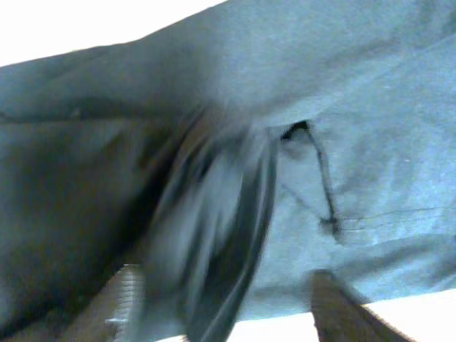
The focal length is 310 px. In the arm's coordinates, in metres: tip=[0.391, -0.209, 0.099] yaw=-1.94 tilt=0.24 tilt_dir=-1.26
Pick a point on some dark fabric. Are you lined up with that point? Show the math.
Dark fabric: at (52, 132)
Going straight down, the gripper lands at: (193, 184)
Gap right in the picture ≈ -0.076 m
Gap up in the picture ≈ 0.030 m
Picture right, in the arm's axes = (cos(yaw), sin(yaw)) = (cos(-1.94), sin(-1.94)) = (-0.361, -0.933)
Picture up, in the arm's axes = (-sin(yaw), cos(yaw)) = (0.933, -0.361)
Move = gap right · picture right + gap up · picture up = -0.076 · (-0.361, -0.933) + 0.030 · (0.933, -0.361) = (0.055, 0.060) m
New position = tip + move = (0.391, -0.209) + (0.055, 0.060) = (0.446, -0.149) m
Distance to move = √(0.055² + 0.060²) = 0.081 m
Lined up (within 0.02 m)? 0.081 ≥ 0.02, so no
